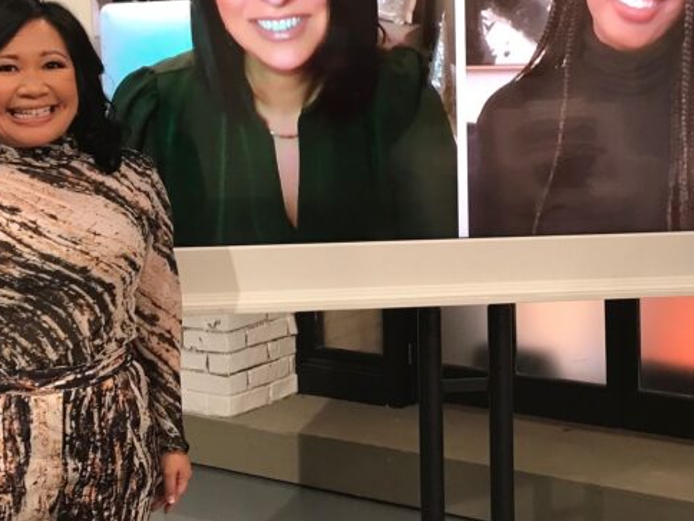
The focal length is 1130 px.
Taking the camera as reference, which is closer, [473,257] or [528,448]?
[473,257]

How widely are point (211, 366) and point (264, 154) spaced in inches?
74.3

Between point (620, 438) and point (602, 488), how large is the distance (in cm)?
39

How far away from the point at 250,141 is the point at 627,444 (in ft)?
6.03

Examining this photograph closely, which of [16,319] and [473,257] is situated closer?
[16,319]

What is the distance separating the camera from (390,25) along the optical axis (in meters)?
1.91

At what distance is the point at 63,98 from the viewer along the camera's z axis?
1691 mm

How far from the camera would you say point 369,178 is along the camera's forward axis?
1951 millimetres

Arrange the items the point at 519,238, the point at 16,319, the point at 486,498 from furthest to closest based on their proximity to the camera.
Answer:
1. the point at 486,498
2. the point at 519,238
3. the point at 16,319

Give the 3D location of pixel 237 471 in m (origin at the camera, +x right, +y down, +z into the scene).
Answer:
(-0.34, 0.67, 3.74)

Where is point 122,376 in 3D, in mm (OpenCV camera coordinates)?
(-331, 171, 1763)

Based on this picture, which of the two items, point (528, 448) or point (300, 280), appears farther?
point (528, 448)

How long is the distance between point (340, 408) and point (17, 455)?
7.10ft

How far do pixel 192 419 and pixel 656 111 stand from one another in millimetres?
2259

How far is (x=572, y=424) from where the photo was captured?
3562 mm

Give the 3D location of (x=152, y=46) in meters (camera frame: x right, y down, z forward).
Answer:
(-0.32, -0.36, 1.93)

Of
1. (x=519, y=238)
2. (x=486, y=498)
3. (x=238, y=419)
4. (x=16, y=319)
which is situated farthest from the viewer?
(x=238, y=419)

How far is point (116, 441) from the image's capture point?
1.74 m

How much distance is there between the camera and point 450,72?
192 cm

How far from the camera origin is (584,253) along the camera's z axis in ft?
6.45

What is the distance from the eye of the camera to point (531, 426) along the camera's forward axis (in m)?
3.53

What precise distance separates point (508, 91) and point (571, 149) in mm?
152

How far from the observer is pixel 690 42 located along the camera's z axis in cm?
192
